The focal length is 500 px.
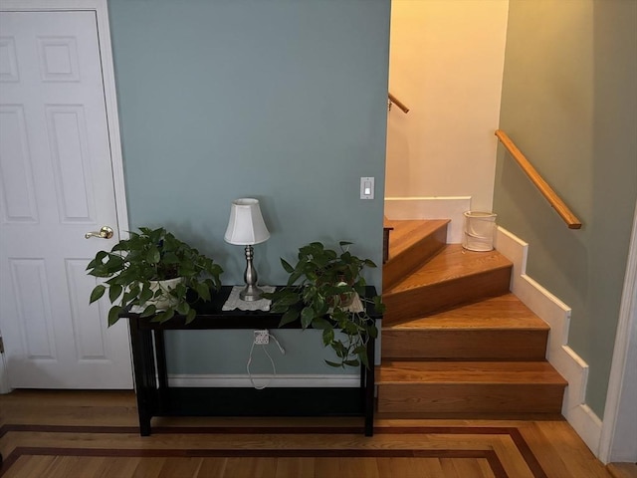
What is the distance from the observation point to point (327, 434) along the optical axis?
239 centimetres

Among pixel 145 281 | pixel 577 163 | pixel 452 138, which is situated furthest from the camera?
pixel 452 138

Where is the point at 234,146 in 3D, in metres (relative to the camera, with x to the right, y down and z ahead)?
(-0.40, -0.44, 2.38)

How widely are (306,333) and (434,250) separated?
1.26 meters

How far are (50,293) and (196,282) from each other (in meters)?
0.97

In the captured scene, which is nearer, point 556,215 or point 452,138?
point 556,215

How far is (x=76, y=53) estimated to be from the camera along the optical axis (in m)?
2.33

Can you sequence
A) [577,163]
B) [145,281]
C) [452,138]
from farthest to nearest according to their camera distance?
[452,138] → [577,163] → [145,281]

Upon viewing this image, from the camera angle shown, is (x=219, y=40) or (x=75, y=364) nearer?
(x=219, y=40)

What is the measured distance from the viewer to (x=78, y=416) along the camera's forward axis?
256 centimetres

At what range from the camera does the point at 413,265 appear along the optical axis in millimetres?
3125

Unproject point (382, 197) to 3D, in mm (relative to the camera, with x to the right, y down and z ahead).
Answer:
(313, -201, 2416)

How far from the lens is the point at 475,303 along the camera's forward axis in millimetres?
3043

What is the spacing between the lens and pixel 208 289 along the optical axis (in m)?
2.25

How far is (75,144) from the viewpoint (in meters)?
2.44

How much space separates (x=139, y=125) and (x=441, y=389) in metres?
1.96

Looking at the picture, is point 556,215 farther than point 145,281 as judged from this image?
Yes

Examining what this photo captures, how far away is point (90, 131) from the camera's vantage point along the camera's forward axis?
2.41m

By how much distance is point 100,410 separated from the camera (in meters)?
2.61

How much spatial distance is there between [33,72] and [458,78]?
102 inches

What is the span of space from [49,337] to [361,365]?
1689 millimetres

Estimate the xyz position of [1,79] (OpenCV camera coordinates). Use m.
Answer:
(-1.52, -0.76, 2.37)

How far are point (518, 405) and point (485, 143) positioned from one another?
1.85 meters
